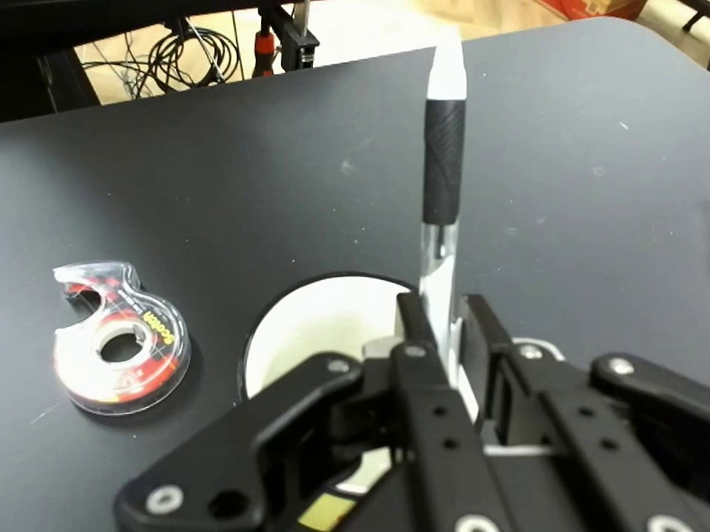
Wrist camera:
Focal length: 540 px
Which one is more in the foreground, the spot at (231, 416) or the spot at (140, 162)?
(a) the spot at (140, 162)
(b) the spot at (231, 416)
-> (b) the spot at (231, 416)
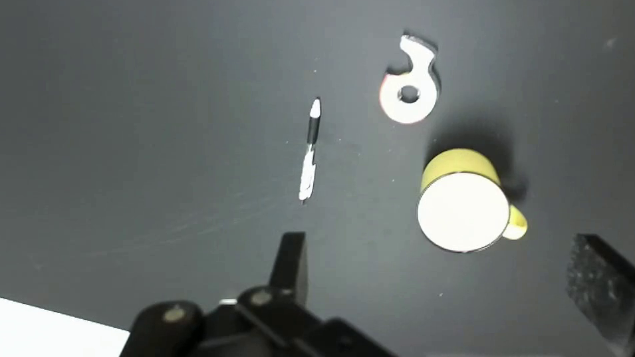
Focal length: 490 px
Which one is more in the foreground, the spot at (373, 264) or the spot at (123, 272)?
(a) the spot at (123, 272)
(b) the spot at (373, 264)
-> (b) the spot at (373, 264)
